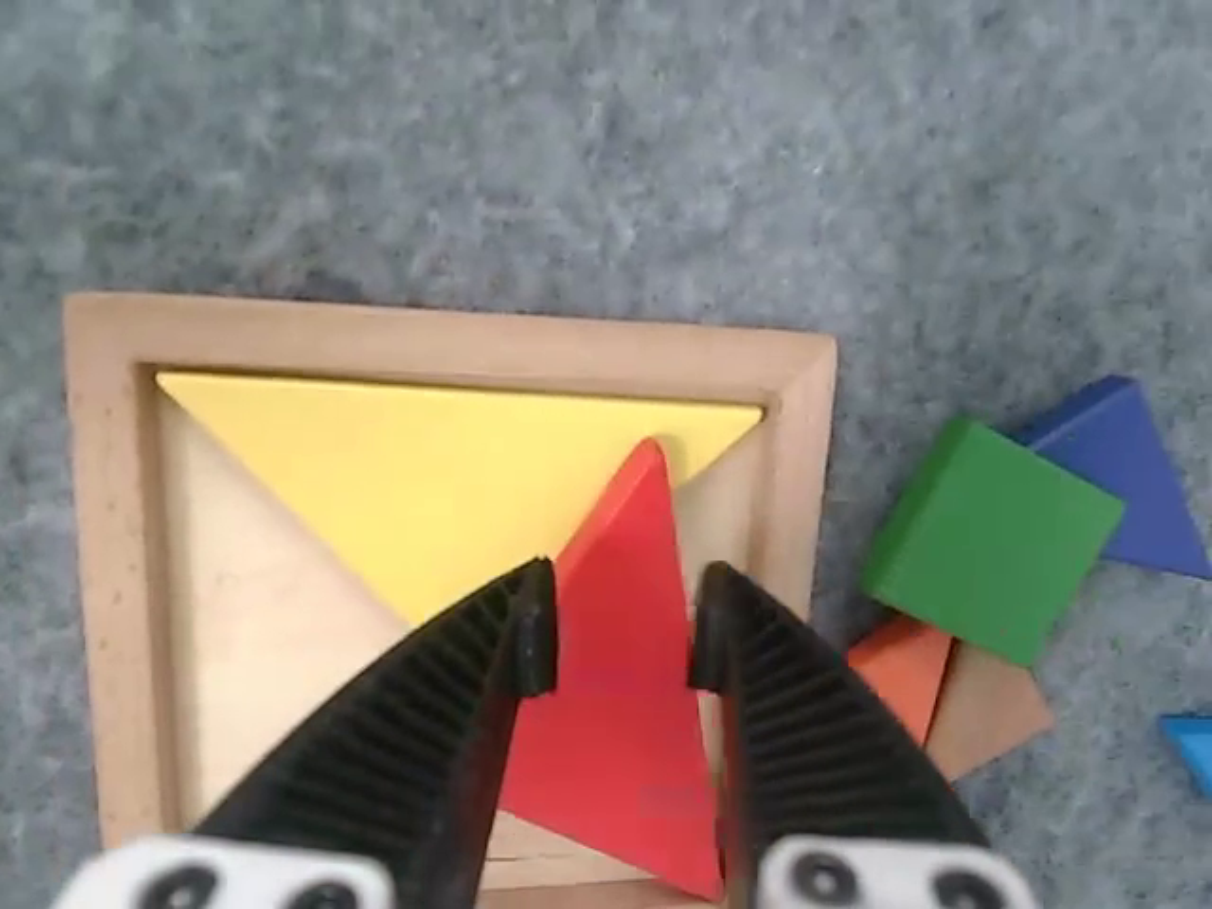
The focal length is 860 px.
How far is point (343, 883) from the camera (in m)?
0.072
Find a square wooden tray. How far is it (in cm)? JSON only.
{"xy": [457, 339], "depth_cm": 13.9}
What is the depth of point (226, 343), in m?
0.135
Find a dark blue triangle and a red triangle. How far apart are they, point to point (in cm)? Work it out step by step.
Dark blue triangle: pixel (1118, 464), depth ≈ 16.4 cm
Red triangle: pixel (625, 760), depth ≈ 15.0 cm
Gap in the image plane ≈ 10.7 cm
Depth gap = 16.4 - 15.0 = 1.4 cm
Total distance = √(gap in the image plane² + depth gap²) = √(10.7² + 1.4²) = 10.8 cm
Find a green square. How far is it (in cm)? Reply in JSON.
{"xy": [989, 536], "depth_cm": 15.2}
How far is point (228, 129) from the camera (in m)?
0.134
